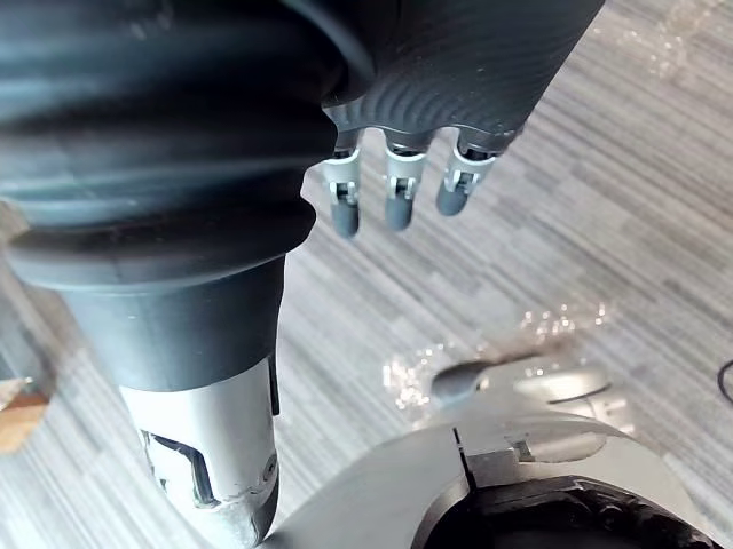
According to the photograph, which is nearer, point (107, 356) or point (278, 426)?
point (107, 356)

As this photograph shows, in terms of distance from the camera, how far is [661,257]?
53.4 centimetres

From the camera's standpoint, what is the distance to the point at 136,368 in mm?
78

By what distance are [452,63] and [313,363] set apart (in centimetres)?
62.4

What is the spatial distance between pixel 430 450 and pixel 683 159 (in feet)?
2.257

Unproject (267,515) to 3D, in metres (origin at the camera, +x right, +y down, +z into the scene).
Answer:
(-0.030, 0.076, 0.116)

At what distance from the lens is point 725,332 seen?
501mm

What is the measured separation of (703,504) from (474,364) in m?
0.368

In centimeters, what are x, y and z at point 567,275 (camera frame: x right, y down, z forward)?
(34.3, -2.3, 56.3)

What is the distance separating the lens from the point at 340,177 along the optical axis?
5.49 inches

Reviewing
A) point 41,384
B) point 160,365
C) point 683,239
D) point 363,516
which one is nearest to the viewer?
point 160,365

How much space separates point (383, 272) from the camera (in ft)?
2.100

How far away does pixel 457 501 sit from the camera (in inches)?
4.69

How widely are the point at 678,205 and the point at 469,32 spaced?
2.243 ft

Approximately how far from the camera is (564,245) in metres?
0.569

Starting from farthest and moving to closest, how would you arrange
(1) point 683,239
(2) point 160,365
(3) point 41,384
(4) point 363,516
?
(3) point 41,384, (1) point 683,239, (4) point 363,516, (2) point 160,365

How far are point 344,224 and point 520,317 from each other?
0.486 metres

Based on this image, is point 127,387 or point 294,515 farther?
point 294,515

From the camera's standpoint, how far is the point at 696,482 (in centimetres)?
48.4

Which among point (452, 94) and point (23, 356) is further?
point (23, 356)

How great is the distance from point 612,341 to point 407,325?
319 millimetres

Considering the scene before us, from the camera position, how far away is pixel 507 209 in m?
0.596

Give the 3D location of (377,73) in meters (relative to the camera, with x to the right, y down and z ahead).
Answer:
(0.004, -0.039, 0.062)
